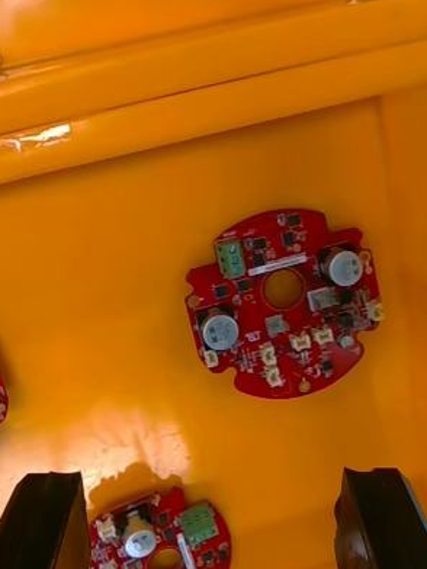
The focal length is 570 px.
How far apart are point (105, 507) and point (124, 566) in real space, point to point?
approx. 31 millimetres
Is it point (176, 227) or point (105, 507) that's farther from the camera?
point (105, 507)
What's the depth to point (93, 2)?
approx. 218 millimetres
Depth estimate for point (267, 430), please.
approx. 308 millimetres
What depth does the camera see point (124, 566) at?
approx. 310 millimetres
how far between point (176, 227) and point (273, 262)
approx. 48 millimetres
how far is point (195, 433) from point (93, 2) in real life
approx. 210 millimetres
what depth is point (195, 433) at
approx. 302 millimetres
